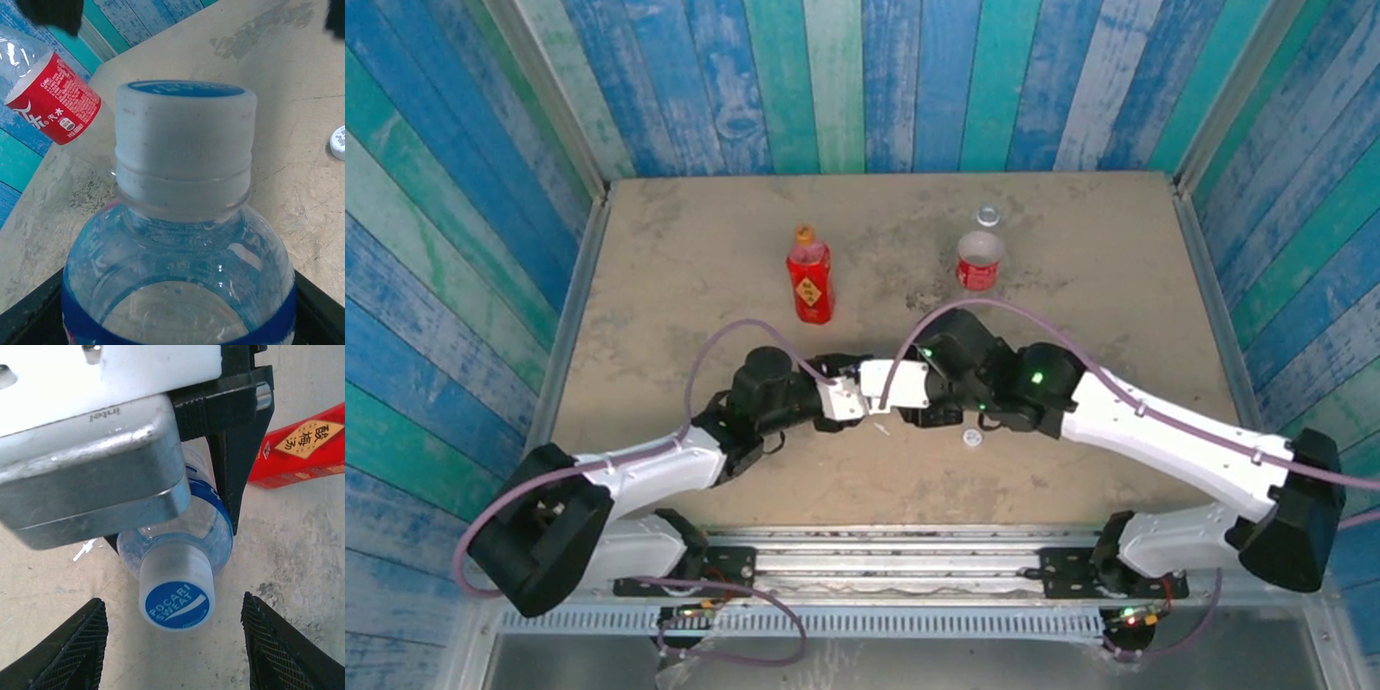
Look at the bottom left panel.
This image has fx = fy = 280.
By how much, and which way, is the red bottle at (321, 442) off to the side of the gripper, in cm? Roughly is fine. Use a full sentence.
To line the gripper up with the red bottle at (321, 442), it needs to move 14 cm to the right.
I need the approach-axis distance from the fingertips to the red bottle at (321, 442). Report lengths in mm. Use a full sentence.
To be level with the red bottle at (321, 442), the gripper must still advance 209 mm.
